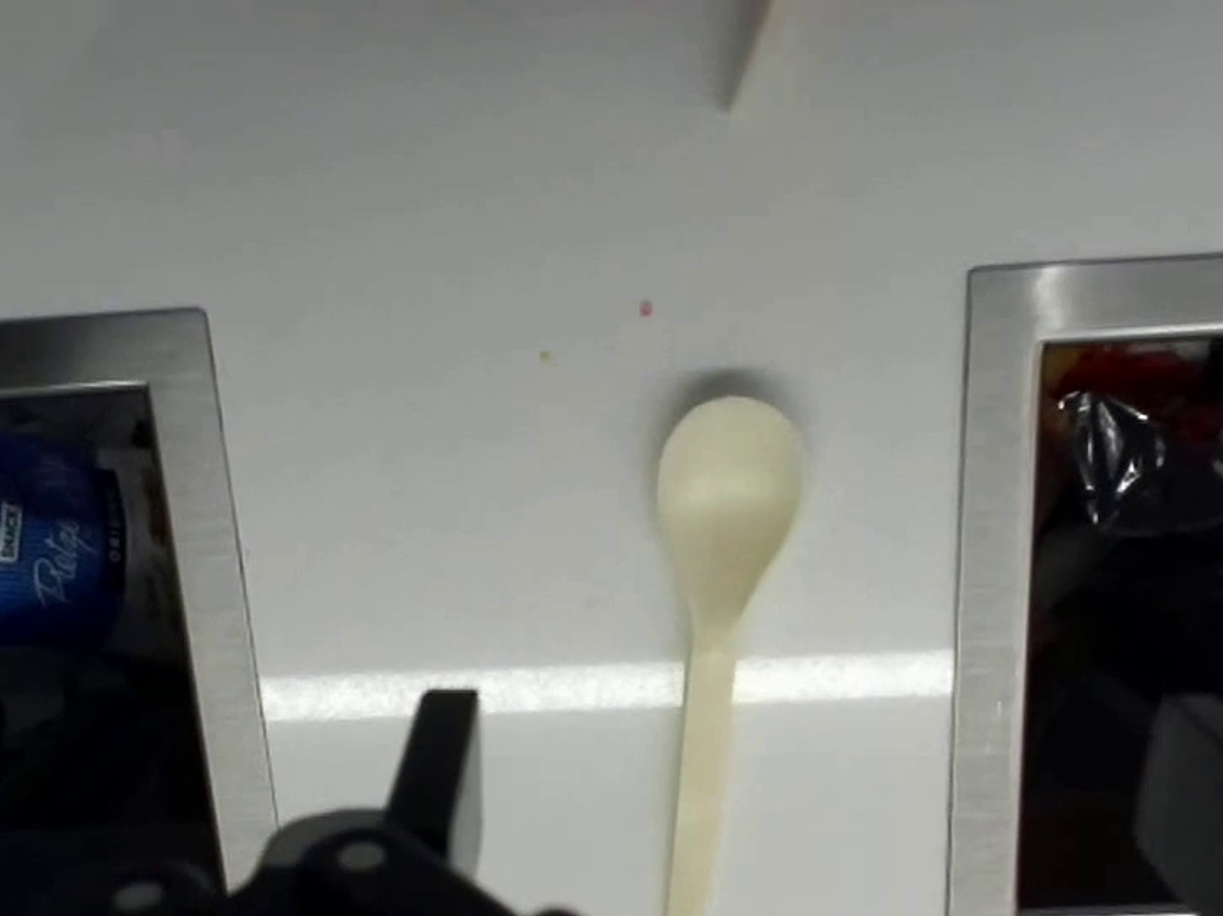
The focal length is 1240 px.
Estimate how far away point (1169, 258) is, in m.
0.287
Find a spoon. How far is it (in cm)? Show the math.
Position in the image: (736, 452)
Edge pixels: (708, 898), (733, 397)
Size in pixels = √((733 − 708)² + (898 − 397)²) = 502 px
True size ≈ 13.4 cm
Depth = focal length × true size / size in pixels = 1240 × 13.4 / 502 = 33.1 cm
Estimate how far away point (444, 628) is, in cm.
31.8
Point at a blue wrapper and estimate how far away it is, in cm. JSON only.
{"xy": [22, 503], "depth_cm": 53.4}
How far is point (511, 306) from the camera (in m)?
0.295
